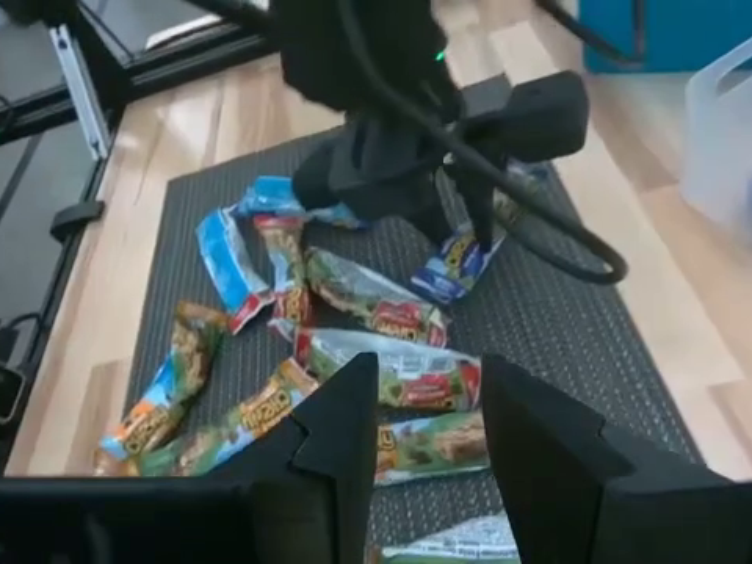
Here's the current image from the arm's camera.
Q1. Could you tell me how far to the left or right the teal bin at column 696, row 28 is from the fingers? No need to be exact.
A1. 23 centimeters to the right

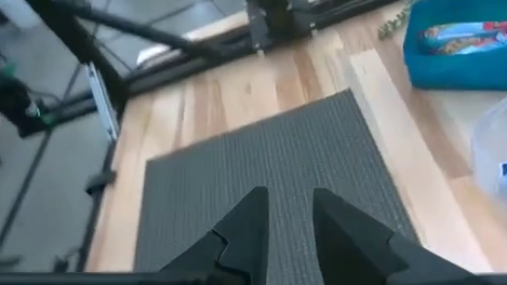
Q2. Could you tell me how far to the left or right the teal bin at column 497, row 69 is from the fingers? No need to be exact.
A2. 27 centimeters to the right

